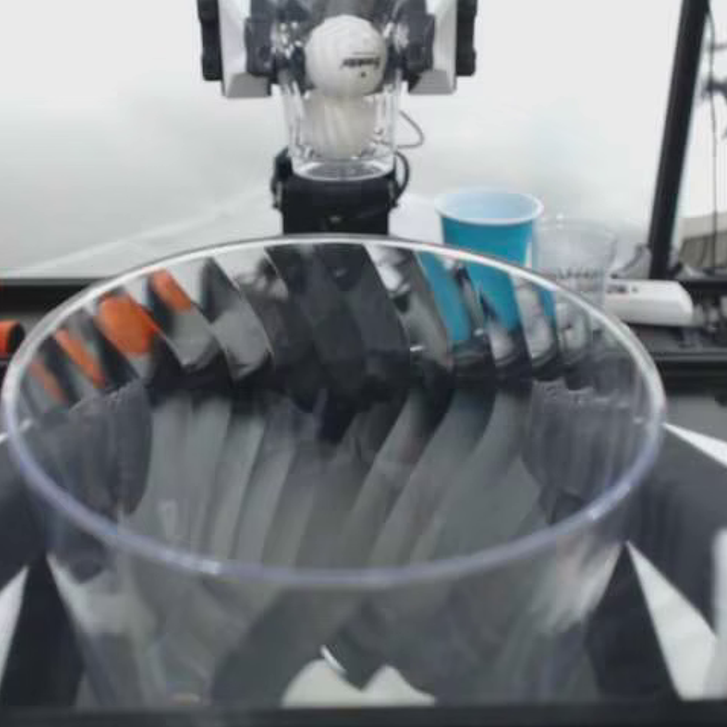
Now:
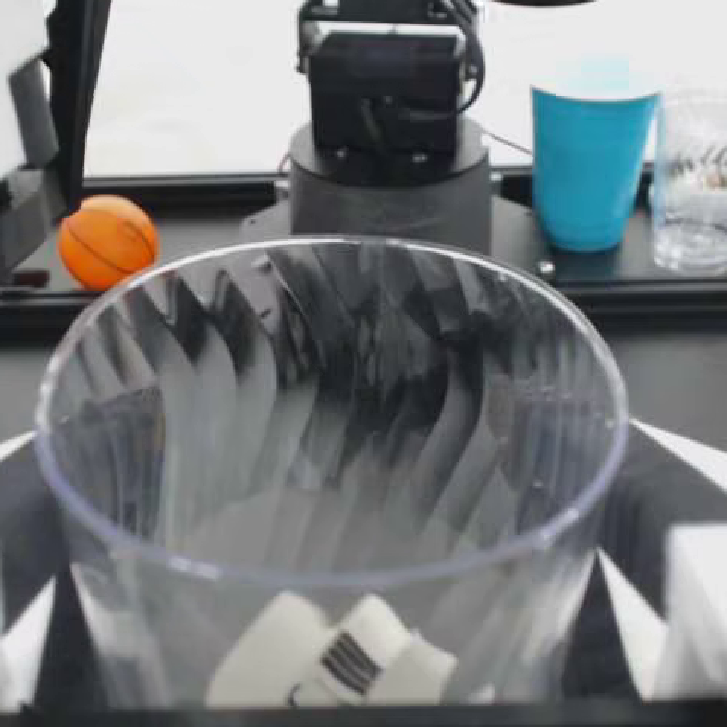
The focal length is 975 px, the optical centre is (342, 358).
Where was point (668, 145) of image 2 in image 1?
[541, 261]
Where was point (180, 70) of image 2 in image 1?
[176, 200]
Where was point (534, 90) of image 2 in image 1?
[443, 217]
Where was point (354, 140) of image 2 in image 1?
hidden
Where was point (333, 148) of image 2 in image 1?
hidden
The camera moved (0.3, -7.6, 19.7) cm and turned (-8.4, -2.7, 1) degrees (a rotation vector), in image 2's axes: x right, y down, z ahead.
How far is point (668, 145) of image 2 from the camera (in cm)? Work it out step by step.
Same point in image 1: (541, 261)
Lens distortion: small
With the camera's turn undone = (541, 261) rotated by (8.4, 2.7, -1) degrees = (592, 107)
Parallax in x = 592 − 668 = -76 px
Pixels from centre = 592 − 342 = 250 px
Depth = (focal length × move right − pixels from centre × move ahead) / parallax = (975 × 0.3 − 250 × 19.7) / (-76) = (292.5 − 4925) / (-76) = -4632.5 / (-76) = 61.0 cm
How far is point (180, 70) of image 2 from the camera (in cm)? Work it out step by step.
Same point in image 1: (176, 200)
Lens distortion: small
With the camera's turn undone = (176, 200) rotated by (8.4, 2.7, -1) degrees = (214, 53)
Parallax in x = 214 − 180 = 34 px
Pixels from centre = 214 − 342 = -128 px
Depth = (focal length × move right − pixels from centre × move ahead) / parallax = (975 × 0.3 − (-128) × 19.7) / 34 = (292.5 − (-2521.6)) / 34 = 2814.1 / 34 = 82.8 cm
